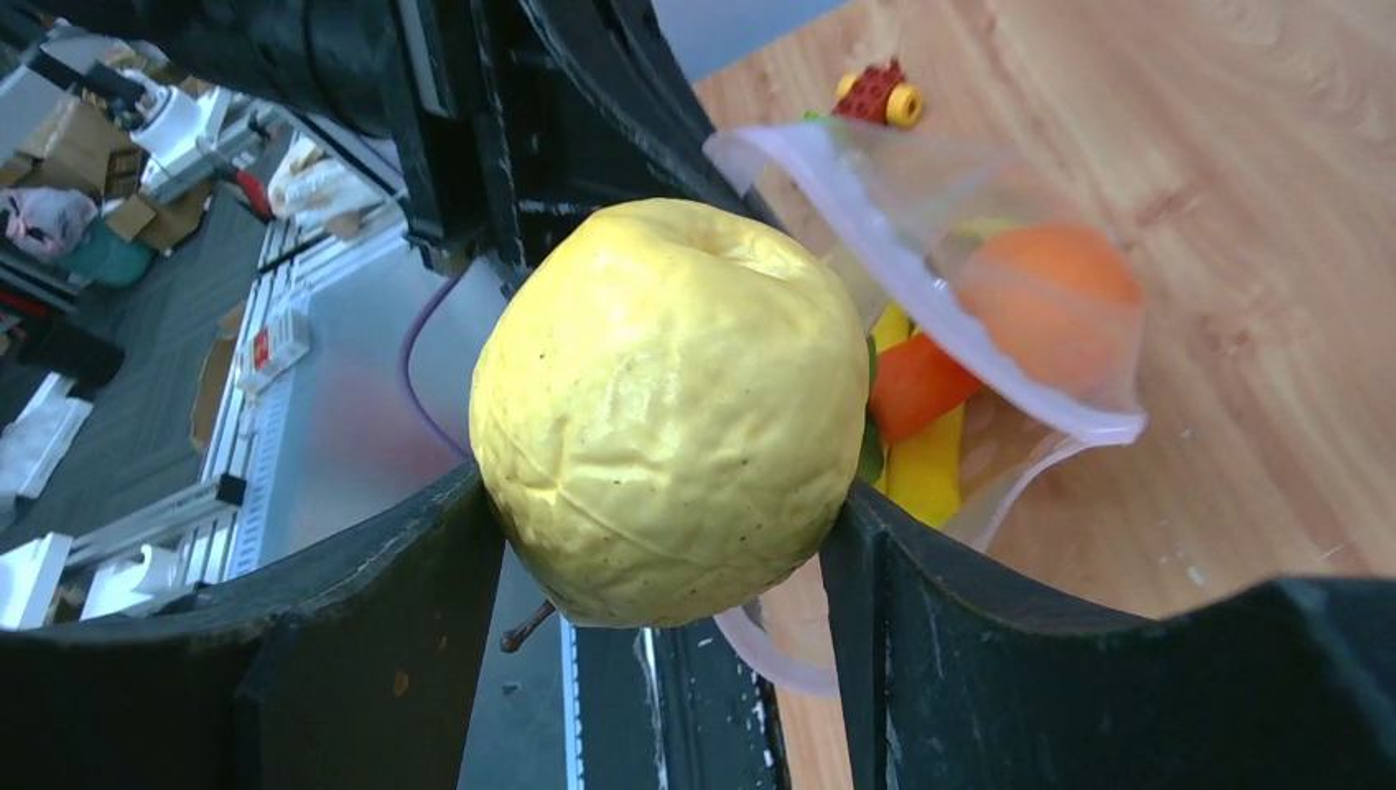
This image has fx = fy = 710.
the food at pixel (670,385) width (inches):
2.6
